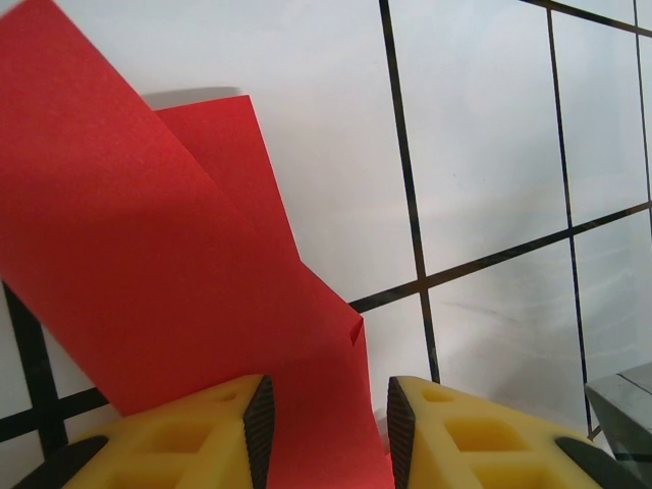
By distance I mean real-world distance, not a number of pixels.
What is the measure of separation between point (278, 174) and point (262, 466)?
6.7cm

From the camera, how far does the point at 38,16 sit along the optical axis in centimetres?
6.8

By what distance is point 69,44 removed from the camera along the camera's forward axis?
7.1cm

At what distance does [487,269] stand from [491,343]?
28mm

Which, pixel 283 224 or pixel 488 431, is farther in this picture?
pixel 283 224

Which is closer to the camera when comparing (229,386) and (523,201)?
(229,386)

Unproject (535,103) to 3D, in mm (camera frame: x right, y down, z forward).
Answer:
(88, -60, 166)

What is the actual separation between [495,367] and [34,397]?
0.140m

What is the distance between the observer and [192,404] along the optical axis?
0.075 m

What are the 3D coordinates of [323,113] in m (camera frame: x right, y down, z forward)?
(0.000, -0.035, 0.106)

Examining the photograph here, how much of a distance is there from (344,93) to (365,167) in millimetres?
21

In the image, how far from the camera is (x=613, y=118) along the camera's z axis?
21.0 cm

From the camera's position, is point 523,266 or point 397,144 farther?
point 523,266

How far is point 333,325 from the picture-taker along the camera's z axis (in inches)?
4.10

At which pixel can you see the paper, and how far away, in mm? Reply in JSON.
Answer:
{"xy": [154, 256], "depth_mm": 78}

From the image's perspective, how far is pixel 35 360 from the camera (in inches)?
2.81

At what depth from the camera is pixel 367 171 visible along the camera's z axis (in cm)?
11.5

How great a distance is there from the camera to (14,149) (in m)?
0.067
